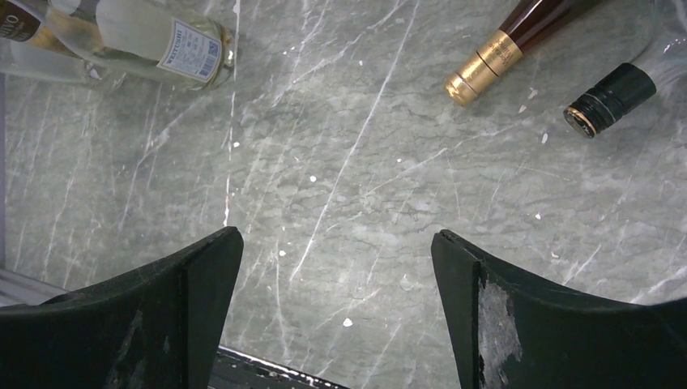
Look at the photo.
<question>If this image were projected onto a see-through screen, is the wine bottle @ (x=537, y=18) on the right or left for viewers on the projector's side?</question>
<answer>Right.</answer>
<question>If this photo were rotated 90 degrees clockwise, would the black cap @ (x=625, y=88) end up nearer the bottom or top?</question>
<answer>Bottom.</answer>
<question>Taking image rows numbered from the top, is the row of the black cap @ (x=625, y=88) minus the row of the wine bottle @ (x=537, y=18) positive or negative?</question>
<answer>Positive.</answer>
